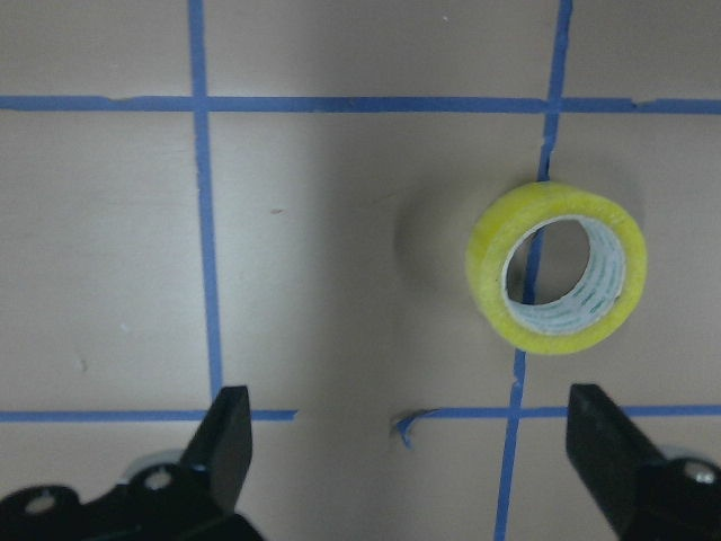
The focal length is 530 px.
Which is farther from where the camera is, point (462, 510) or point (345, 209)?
point (462, 510)

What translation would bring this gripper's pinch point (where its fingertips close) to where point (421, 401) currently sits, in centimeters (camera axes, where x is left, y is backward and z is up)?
(-3.0, -26.4, -6.8)

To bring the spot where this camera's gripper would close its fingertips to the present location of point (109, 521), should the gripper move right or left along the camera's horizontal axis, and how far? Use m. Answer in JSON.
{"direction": "left", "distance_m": 0.058}

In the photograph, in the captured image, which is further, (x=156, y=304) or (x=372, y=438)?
(x=372, y=438)

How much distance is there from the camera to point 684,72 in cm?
34.6

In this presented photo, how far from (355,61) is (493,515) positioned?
38.9 cm

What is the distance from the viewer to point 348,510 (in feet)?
1.494

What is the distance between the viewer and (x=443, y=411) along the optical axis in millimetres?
426

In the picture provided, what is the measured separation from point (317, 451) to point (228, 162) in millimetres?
241

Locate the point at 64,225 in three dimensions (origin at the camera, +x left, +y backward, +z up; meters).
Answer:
(0.215, -0.371, 0.030)

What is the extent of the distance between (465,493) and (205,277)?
0.283 meters

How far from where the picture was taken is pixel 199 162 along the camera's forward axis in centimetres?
36.0

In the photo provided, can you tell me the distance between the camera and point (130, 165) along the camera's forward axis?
35.9 centimetres

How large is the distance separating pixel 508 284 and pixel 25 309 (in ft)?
1.180

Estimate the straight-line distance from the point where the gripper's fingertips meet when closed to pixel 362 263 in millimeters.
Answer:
230

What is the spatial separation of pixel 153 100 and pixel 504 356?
0.312 m

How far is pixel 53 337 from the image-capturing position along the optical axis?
398 millimetres

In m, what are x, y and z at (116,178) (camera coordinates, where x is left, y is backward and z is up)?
(0.174, -0.362, 0.062)

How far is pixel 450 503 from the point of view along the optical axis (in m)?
0.456

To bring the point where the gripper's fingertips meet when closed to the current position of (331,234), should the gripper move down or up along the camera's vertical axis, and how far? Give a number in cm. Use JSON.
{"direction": "up", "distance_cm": 6.3}

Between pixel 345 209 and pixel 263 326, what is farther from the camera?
pixel 263 326

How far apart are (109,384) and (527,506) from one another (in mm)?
363

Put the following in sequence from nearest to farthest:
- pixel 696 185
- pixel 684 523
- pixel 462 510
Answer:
pixel 684 523
pixel 696 185
pixel 462 510

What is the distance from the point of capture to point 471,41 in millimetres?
338

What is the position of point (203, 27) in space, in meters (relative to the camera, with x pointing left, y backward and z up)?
(0.105, -0.333, 0.153)

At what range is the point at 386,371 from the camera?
0.414 meters

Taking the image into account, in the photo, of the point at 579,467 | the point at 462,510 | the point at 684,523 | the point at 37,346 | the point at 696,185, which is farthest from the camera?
the point at 462,510
